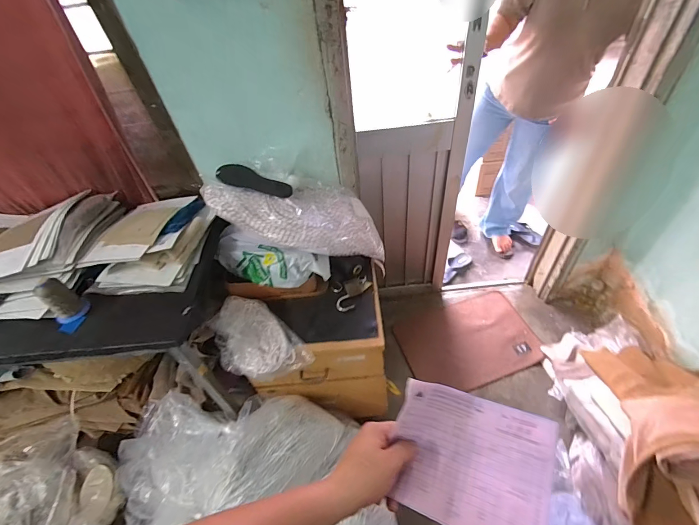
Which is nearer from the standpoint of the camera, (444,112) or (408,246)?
(444,112)

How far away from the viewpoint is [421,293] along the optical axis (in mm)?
1570

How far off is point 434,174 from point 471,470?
0.957 meters

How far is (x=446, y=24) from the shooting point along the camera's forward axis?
0.862m

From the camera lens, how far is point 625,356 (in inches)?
47.30

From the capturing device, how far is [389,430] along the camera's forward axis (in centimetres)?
41.7

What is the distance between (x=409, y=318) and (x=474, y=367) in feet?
1.048

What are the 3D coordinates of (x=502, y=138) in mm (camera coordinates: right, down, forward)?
(750, -610, 1676)

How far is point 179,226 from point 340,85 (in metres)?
0.545

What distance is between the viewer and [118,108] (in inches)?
35.31

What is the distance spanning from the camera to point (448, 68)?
0.931 metres

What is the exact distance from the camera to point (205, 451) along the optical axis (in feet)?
2.846

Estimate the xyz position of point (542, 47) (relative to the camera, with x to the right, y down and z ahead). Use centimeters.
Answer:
(61.3, -68.3, 108.3)

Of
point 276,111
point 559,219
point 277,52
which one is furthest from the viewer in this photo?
point 559,219

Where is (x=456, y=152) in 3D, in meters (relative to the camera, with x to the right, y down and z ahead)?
(0.346, -0.353, 1.102)

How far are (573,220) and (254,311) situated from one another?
3.920ft

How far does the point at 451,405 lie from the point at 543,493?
0.124 meters

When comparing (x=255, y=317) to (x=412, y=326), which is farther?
(x=412, y=326)

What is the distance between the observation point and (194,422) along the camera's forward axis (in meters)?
0.912

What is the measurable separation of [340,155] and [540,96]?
0.774 meters

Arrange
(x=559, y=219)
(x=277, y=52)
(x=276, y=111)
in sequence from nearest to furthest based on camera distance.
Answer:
(x=277, y=52)
(x=276, y=111)
(x=559, y=219)

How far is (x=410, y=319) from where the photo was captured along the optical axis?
150.3 cm

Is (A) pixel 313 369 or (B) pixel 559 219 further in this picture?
(B) pixel 559 219
